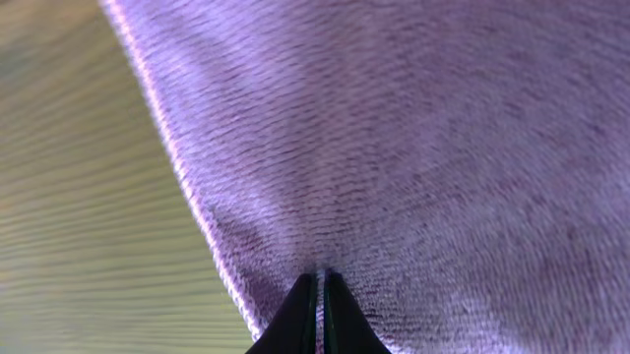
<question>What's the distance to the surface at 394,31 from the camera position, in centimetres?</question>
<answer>Close to 6.8 cm.</answer>
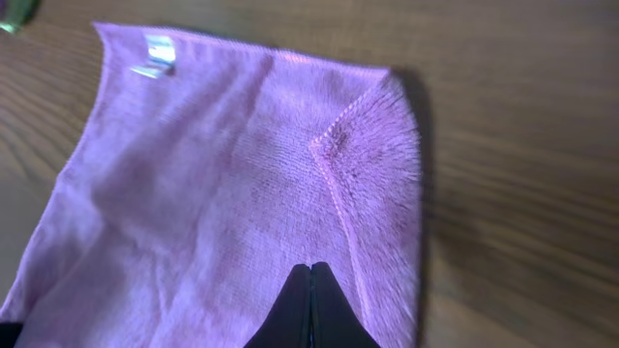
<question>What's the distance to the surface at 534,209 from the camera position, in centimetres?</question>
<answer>Close to 13.0 cm.</answer>
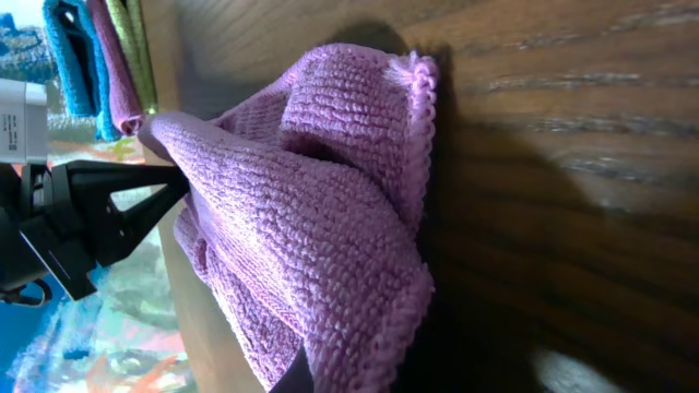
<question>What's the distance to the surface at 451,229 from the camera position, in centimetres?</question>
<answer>Close to 6.9 cm.</answer>
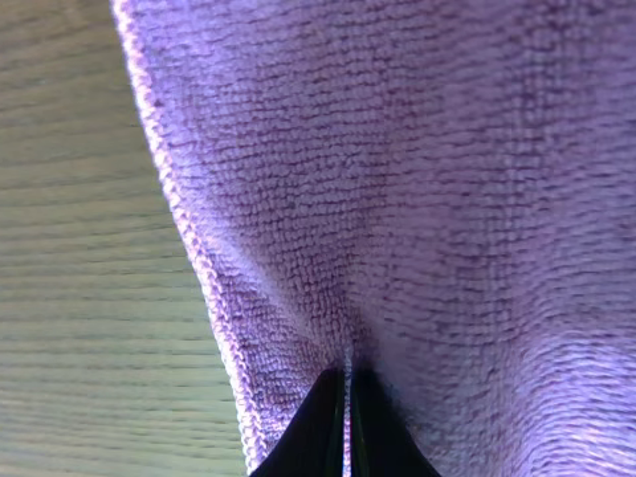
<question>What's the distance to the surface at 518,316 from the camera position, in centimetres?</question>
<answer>Close to 7.7 cm.</answer>
